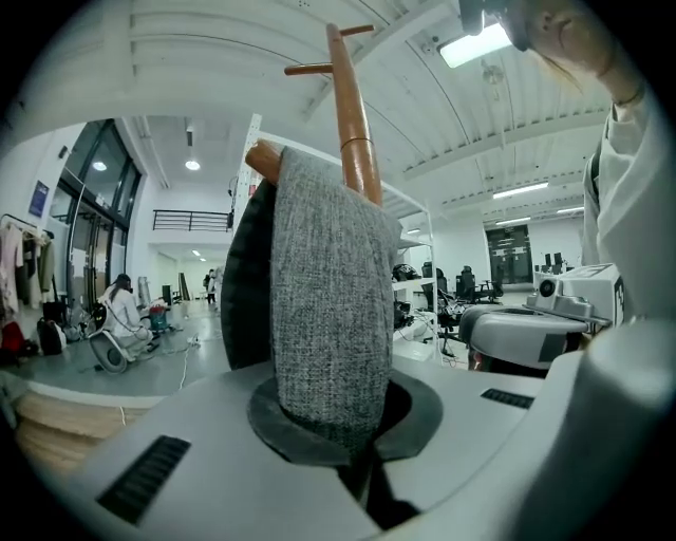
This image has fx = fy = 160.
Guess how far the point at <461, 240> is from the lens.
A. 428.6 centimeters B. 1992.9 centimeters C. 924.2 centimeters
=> A
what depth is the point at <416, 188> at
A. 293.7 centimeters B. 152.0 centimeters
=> A
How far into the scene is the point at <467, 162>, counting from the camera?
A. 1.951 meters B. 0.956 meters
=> A
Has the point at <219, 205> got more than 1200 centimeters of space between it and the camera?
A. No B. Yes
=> A
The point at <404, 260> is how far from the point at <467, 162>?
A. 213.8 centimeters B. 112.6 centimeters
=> A
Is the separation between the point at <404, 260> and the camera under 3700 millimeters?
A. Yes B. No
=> A
